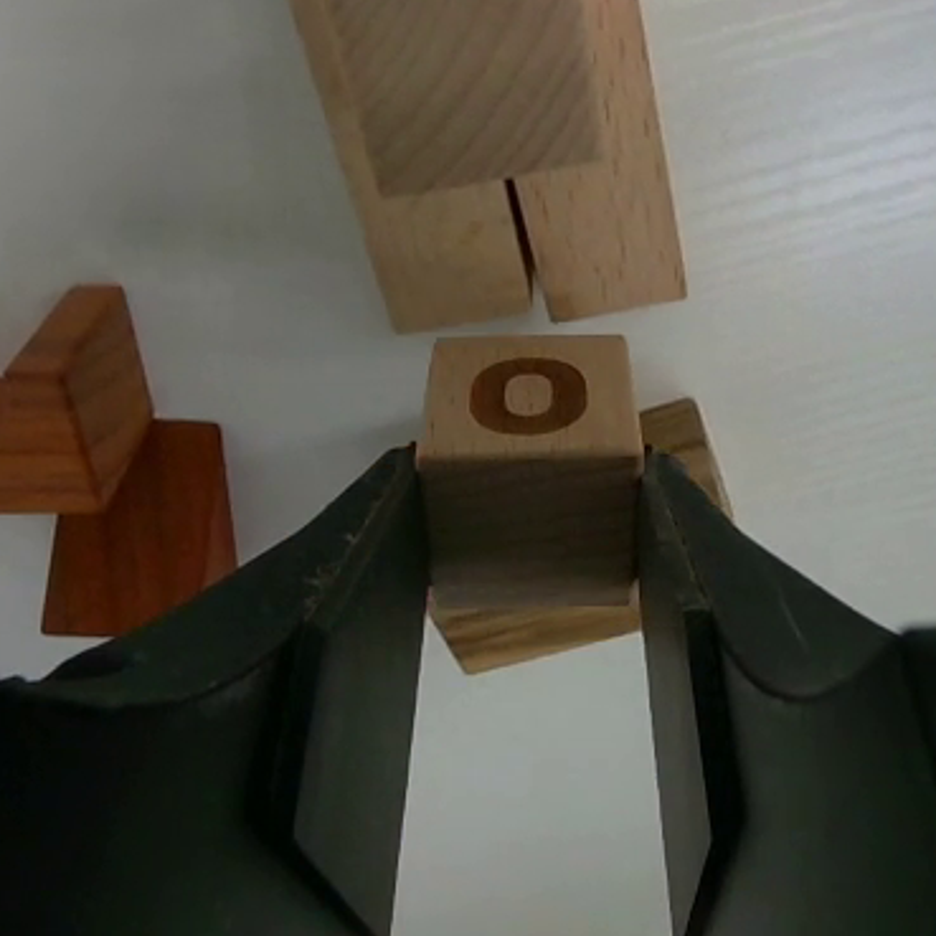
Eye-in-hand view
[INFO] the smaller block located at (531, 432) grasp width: 30 millimetres
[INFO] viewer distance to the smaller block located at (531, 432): 138 millimetres
